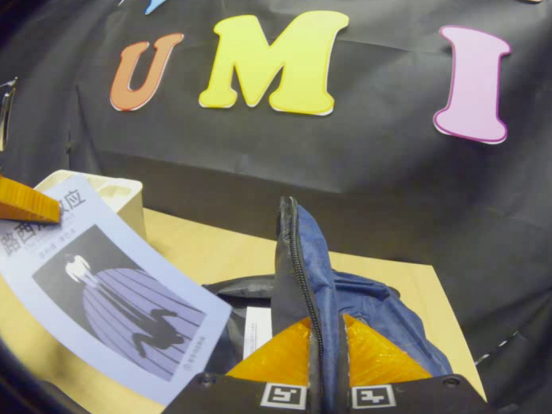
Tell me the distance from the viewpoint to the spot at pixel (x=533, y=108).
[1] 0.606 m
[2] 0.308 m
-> [2]
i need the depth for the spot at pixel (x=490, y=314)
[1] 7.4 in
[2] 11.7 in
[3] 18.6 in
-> [3]
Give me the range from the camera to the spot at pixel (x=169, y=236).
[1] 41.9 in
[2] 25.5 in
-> [2]
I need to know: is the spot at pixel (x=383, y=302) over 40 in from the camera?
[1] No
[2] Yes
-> [1]
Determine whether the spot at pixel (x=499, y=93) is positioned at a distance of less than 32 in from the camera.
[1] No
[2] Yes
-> [2]
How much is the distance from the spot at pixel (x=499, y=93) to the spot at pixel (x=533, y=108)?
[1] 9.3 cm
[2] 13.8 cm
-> [1]
